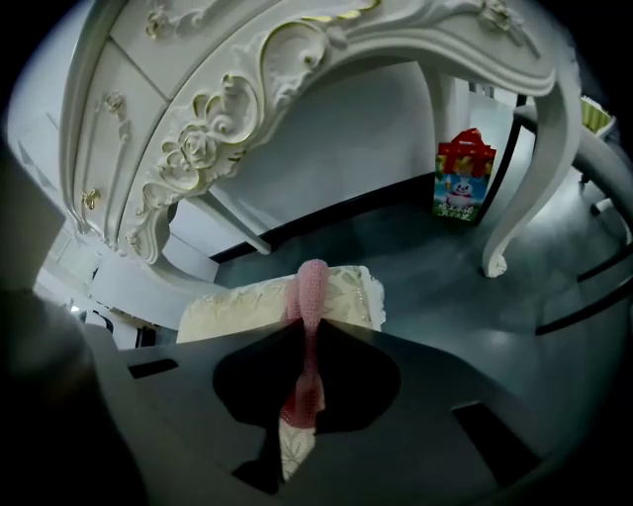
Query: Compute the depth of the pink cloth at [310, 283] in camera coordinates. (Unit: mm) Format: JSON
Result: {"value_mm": 105}
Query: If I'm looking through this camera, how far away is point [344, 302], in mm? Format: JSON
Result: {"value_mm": 114}
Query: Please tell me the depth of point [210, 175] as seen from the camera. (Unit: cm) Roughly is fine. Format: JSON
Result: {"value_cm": 12}
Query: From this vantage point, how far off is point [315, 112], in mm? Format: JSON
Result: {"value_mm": 369}
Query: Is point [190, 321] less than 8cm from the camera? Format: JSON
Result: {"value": false}
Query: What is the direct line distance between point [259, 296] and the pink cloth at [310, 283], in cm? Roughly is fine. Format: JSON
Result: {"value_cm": 8}
